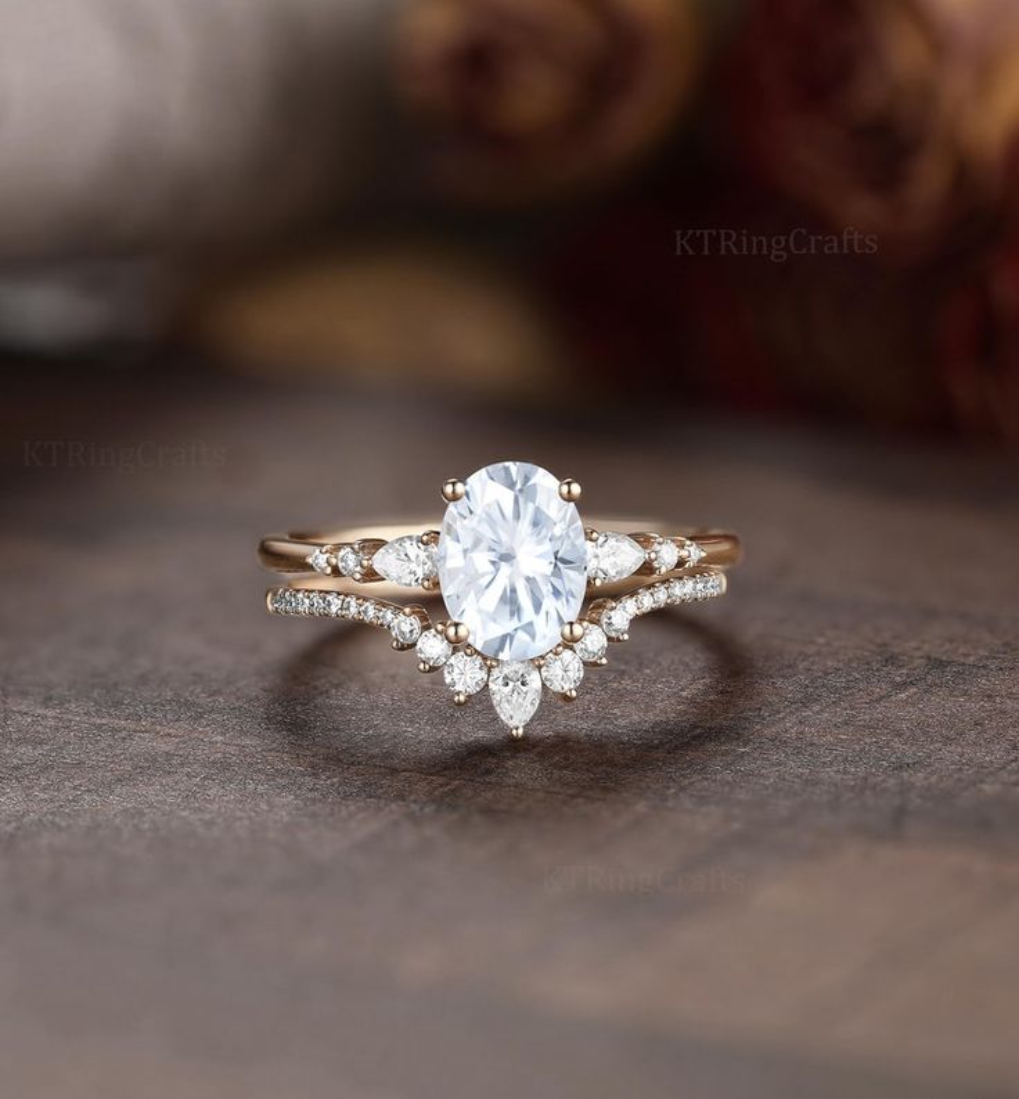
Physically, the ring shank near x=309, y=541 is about 20 millimetres in length.
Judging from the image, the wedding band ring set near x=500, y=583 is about 18 millimetres long.
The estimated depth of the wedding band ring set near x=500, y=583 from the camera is 97 millimetres.
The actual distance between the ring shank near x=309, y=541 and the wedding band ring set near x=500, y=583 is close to 13 millimetres.
